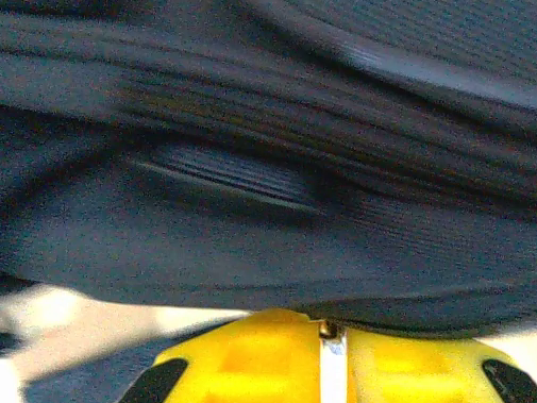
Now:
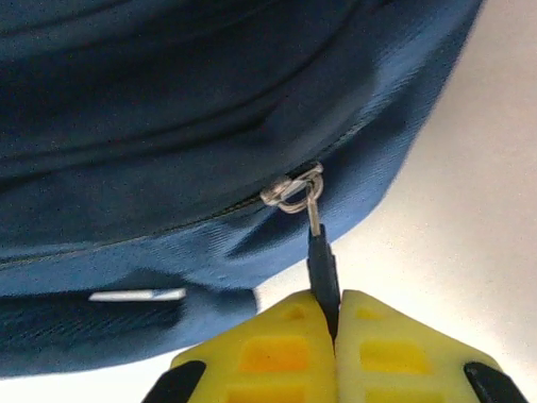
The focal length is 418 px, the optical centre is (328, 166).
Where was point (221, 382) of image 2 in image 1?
on the gripper
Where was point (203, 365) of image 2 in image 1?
on the gripper
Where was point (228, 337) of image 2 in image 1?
on the gripper
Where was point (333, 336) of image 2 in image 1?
on the gripper
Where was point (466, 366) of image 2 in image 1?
on the gripper
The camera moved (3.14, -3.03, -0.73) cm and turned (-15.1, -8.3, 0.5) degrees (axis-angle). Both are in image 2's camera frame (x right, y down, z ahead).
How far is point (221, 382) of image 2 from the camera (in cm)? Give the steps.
In image 1: it moves with the camera, so can't triangulate
Estimated depth ≈ 5.9 cm
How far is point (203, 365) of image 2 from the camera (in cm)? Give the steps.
In image 1: it moves with the camera, so can't triangulate
Estimated depth ≈ 6.3 cm
